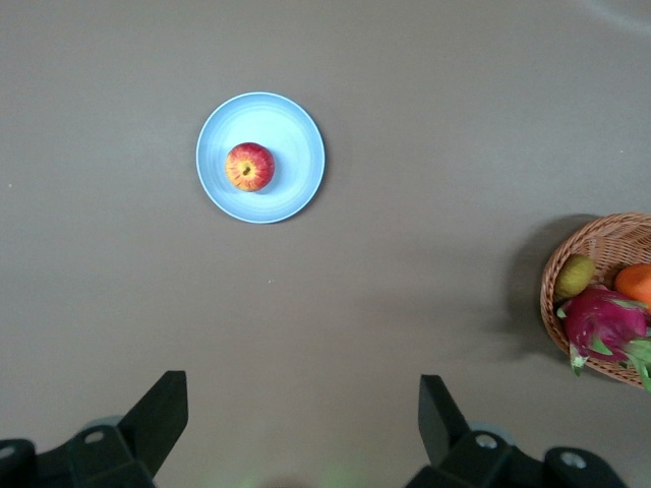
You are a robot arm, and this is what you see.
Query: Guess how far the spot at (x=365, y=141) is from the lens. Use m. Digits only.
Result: 0.625
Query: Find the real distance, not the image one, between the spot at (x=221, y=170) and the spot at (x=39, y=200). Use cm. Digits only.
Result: 30.8
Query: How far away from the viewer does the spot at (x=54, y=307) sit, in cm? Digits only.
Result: 66.6
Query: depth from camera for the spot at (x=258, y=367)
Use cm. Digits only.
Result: 68.1
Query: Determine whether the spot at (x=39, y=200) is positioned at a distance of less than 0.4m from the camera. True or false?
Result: false
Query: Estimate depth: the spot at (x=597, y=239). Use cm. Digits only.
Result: 60.9
